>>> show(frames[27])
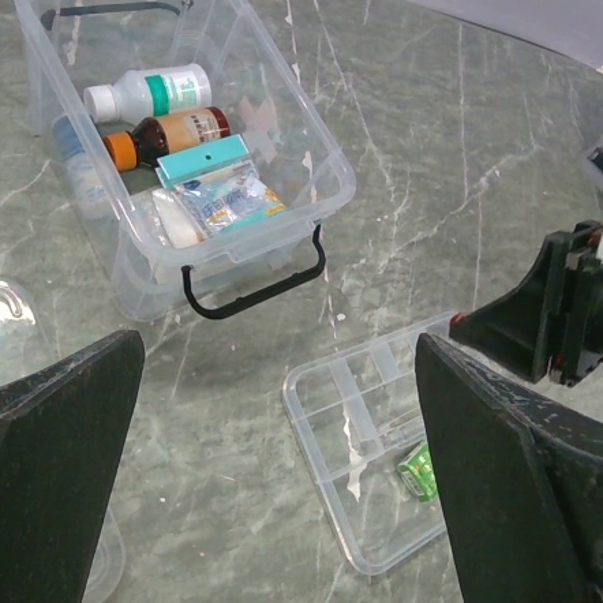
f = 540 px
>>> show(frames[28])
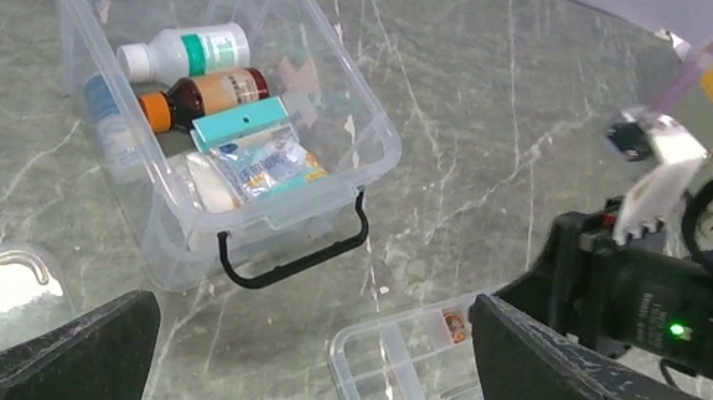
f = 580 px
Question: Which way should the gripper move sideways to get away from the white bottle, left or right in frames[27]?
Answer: Right.

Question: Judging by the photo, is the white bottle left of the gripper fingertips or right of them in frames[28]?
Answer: Left.

